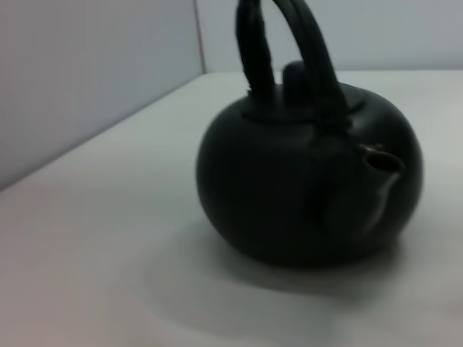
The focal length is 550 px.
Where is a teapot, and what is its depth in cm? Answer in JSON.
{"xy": [308, 191], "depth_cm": 27.5}
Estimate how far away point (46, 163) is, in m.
0.523
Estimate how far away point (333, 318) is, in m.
0.276
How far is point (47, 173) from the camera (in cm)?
50.1
